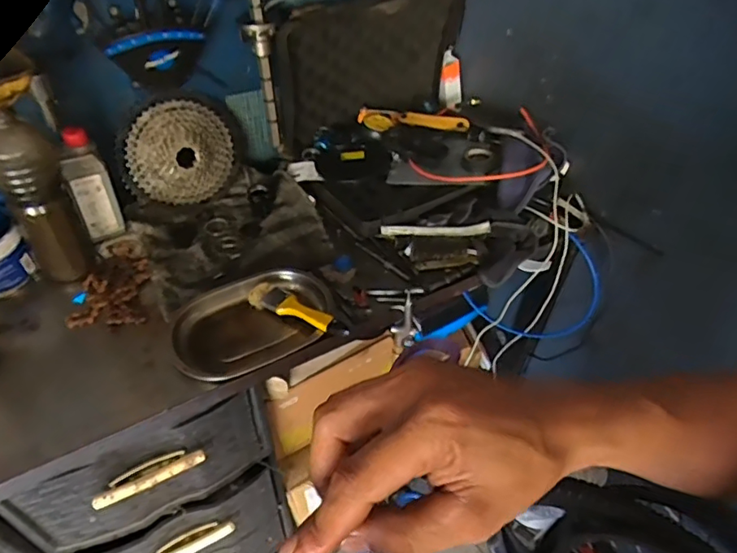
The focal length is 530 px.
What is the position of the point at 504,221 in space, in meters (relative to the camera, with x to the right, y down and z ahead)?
(0.212, -0.086, 0.830)

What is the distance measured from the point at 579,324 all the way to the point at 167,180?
75.5 centimetres

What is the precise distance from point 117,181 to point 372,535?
0.765 m

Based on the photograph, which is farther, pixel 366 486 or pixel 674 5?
pixel 674 5

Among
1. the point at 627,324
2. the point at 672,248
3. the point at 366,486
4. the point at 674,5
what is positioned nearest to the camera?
the point at 366,486

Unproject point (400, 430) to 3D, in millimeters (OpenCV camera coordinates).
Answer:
(14, 67, 231)

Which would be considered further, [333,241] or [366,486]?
[333,241]

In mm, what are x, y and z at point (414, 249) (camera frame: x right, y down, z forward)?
(72, -43, 831)

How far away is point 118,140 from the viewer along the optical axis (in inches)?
31.72

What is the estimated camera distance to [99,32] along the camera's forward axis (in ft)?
2.269

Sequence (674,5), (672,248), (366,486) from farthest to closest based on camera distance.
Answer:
(672,248) > (674,5) > (366,486)

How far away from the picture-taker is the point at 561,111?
0.881 meters

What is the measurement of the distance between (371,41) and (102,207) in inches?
20.18

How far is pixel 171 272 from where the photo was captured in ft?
2.665

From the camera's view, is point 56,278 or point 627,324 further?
point 627,324

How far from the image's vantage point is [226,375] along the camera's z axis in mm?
666

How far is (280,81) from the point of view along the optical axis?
0.848 meters

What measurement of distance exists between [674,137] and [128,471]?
3.085 feet

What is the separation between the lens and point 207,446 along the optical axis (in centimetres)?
73.5

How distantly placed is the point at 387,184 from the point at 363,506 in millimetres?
708

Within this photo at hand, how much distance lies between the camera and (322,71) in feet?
2.910

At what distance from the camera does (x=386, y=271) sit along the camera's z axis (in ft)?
2.709

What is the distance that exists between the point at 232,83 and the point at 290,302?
0.378 m
